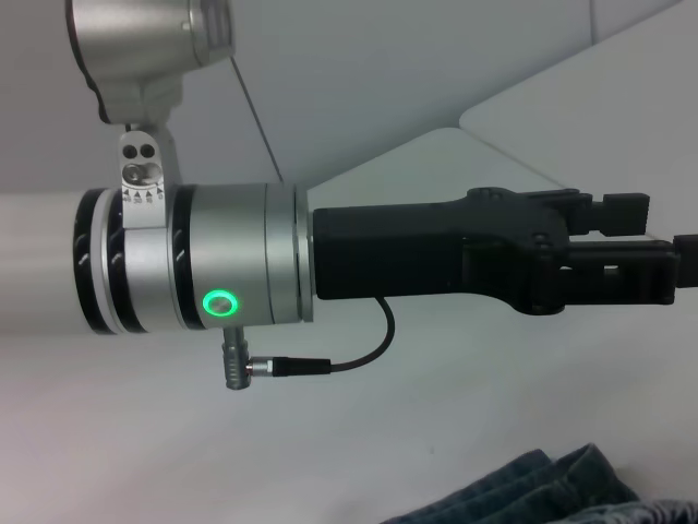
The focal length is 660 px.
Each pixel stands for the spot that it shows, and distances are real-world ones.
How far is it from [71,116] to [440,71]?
36.8 centimetres

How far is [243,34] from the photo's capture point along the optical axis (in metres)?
0.609

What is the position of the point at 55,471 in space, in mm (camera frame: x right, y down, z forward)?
(-217, 150, 482)

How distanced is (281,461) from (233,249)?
228 mm

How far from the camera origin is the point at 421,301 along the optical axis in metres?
0.515

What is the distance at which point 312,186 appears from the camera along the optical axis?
725 millimetres

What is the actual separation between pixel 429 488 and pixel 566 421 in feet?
0.301

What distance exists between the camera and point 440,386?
0.446 m

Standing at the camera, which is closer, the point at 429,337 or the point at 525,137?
the point at 429,337

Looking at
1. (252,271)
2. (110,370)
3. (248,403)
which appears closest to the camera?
(252,271)

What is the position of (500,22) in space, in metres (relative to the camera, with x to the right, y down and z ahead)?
(0.152, -0.253, 0.700)

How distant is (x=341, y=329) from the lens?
0.515 metres

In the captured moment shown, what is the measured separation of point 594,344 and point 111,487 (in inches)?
13.39

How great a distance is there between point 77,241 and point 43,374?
37.7cm

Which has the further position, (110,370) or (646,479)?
(110,370)

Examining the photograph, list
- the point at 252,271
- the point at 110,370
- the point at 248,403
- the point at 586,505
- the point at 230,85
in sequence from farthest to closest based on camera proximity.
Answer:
the point at 230,85, the point at 110,370, the point at 248,403, the point at 586,505, the point at 252,271

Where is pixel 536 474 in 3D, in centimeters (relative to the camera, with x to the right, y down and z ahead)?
(10.2, 11.9, 37.4)

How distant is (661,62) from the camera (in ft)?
2.251

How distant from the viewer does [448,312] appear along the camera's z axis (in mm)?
497

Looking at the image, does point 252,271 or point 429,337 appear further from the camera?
point 429,337

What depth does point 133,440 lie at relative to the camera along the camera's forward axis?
1.590ft

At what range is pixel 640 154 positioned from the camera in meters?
0.580

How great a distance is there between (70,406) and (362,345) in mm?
241
